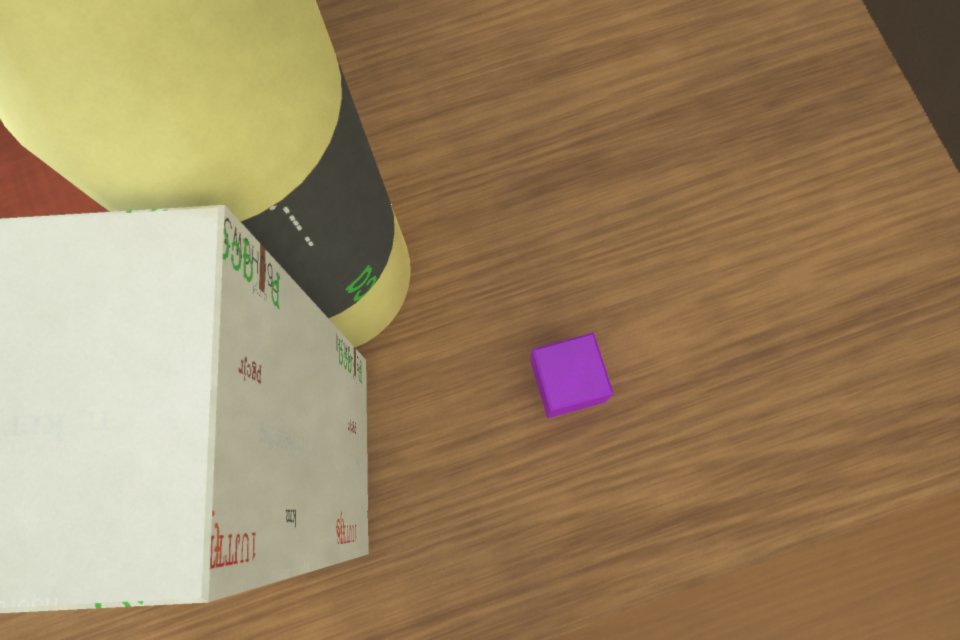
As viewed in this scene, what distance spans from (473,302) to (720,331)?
8.8 cm

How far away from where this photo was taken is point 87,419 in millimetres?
117

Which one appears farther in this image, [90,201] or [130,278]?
[90,201]

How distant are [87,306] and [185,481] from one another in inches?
1.37

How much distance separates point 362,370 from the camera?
0.810 ft

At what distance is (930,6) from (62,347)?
0.488 metres

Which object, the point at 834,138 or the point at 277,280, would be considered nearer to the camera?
the point at 277,280

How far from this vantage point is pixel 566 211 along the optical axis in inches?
10.60

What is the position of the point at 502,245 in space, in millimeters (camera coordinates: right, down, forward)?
(8, -27, 267)

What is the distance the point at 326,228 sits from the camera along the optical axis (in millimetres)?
170

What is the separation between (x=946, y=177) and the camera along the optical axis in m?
0.268

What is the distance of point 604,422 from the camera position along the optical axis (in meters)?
0.249

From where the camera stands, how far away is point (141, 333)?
0.120 m

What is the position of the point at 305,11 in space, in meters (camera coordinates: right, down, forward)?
(-0.031, -0.054, 0.128)

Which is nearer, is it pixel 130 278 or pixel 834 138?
pixel 130 278

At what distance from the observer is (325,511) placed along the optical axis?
0.185 m

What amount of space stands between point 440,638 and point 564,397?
0.087 metres
